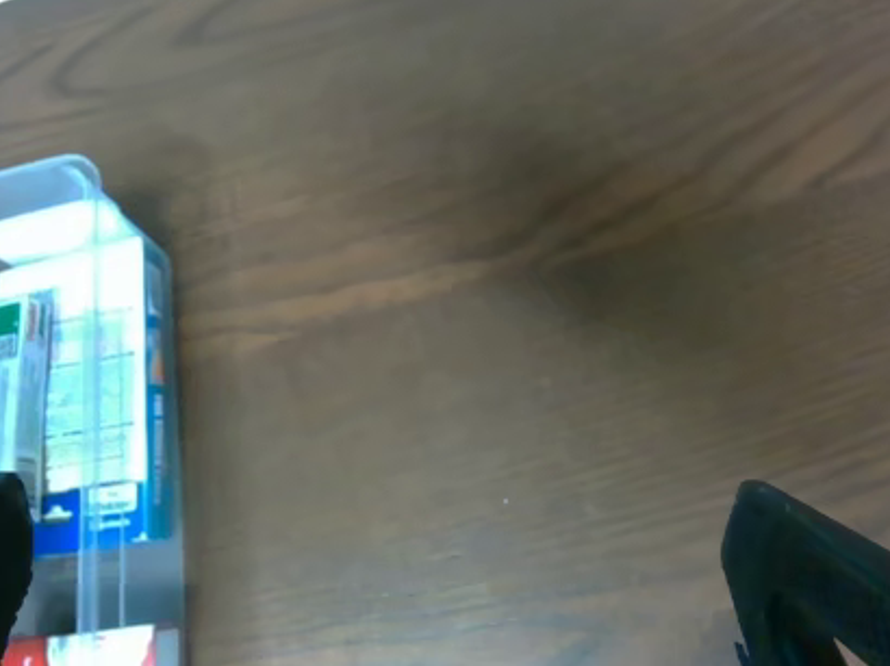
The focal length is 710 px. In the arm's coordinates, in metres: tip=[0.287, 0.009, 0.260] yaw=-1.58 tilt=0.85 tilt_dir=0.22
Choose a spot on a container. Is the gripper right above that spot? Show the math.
Container: pixel (22, 215)
Going straight down, the gripper lands at: (517, 561)
Gap right in the picture: about -0.254 m
Gap up in the picture: about 0.178 m
Picture right, in the arm's axes = (cos(yaw), sin(yaw)) = (cos(-1.58), sin(-1.58)) = (-0.009, -1.000)
Picture up, in the arm's axes = (-sin(yaw), cos(yaw)) = (1.000, -0.009)
Move = gap right * picture right + gap up * picture up = -0.254 * (-0.009, -1.000) + 0.178 * (1.000, -0.009) = (0.180, 0.252) m
New position = tip + move = (0.287, 0.009) + (0.180, 0.252) = (0.467, 0.261) m
Length of the move = sqrt(0.180^2 + 0.252^2) = 0.310 m
Lined up (within 0.02 m)? 0.310 >= 0.02, so no
